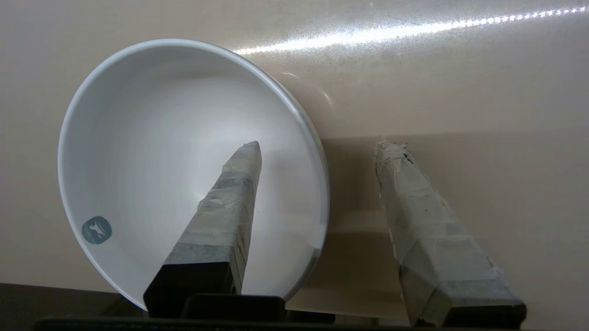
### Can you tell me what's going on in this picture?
Two tape-wrapped gripper fingers are positioned at a white bowl on a shiny beige surface, with one finger over the inside of the bowl and the other outside it.

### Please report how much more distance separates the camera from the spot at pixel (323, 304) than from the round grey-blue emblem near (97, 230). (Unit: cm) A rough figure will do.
6 centimetres farther.

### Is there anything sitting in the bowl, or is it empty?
It looks empty

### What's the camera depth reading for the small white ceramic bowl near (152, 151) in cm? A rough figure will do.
Its depth is about 14 centimetres.

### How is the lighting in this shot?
Rather dim, with a bright streak of glare

